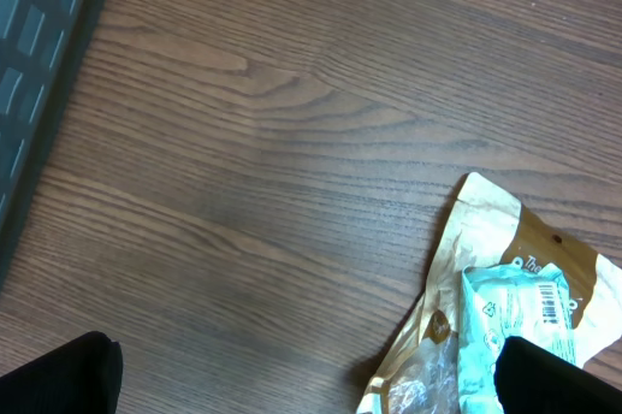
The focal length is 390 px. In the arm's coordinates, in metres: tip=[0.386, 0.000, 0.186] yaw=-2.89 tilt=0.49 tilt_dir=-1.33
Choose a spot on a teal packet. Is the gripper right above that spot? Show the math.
Teal packet: at (514, 300)
Where the gripper would land: (298, 272)
Offset right in the image ≈ 0.133 m
Offset up in the image ≈ -0.010 m
Image right, in the arm's axes = (cos(yaw), sin(yaw)) = (cos(-2.89), sin(-2.89)) = (-0.969, -0.249)
Image up, in the arm's axes = (-sin(yaw), cos(yaw)) = (0.249, -0.969)
Move = offset right * image right + offset up * image up = 0.133 * (-0.969, -0.249) + (-0.010) * (0.249, -0.969) = (-0.131, -0.023) m
Goal = tip + move = (0.386, 0.000) + (-0.131, -0.023) = (0.255, -0.023) m
Length of the move = sqrt((-0.131)^2 + (-0.023)^2) = 0.133 m
Lined up (within 0.02 m)? 0.133 >= 0.02, so no
